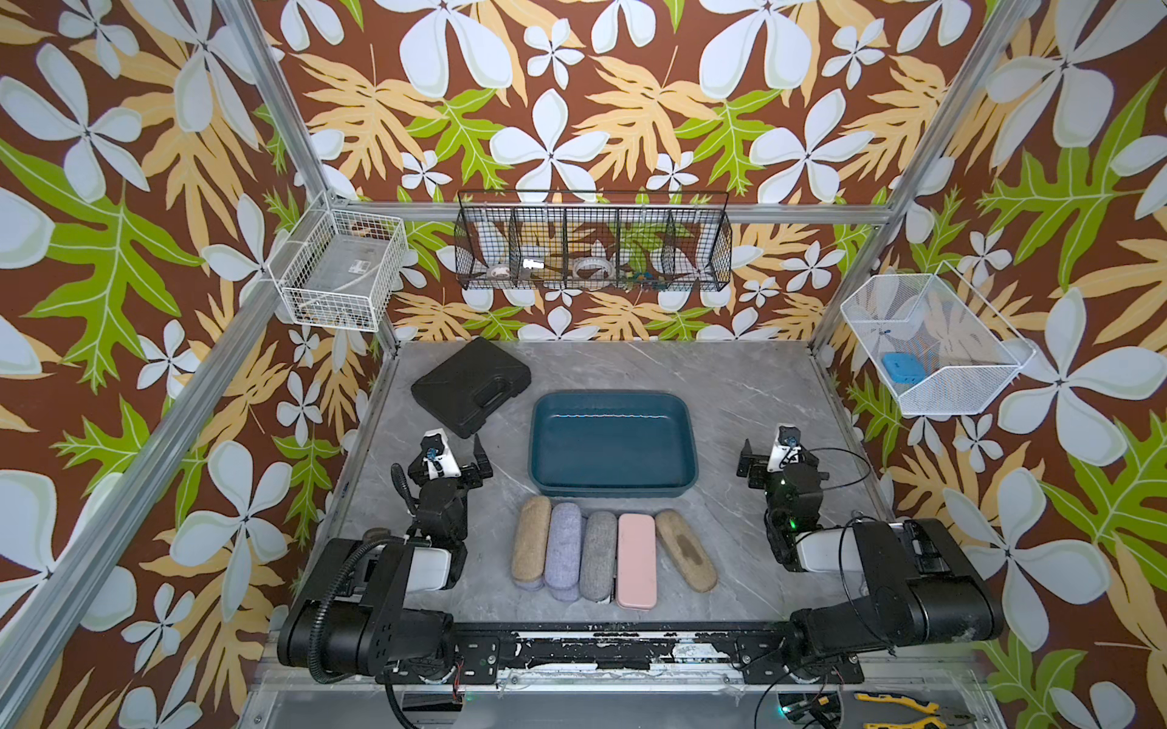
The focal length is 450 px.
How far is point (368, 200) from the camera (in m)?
0.943
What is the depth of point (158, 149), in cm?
57.3
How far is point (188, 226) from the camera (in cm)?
61.5
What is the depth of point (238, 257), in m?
0.707
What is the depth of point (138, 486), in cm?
51.1
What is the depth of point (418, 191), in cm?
93.3
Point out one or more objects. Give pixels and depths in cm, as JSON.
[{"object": "pink hard glasses case", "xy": [637, 531], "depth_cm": 83.5}, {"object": "tan fabric glasses case", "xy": [533, 527], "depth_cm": 83.8}, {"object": "lilac fabric glasses case", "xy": [562, 560], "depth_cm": 79.8}, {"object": "black plastic tool case", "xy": [459, 392], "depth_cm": 105.8}, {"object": "white wire basket", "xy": [337, 268], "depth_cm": 86.6}, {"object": "grey fabric glasses case", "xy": [598, 554], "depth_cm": 80.6}]
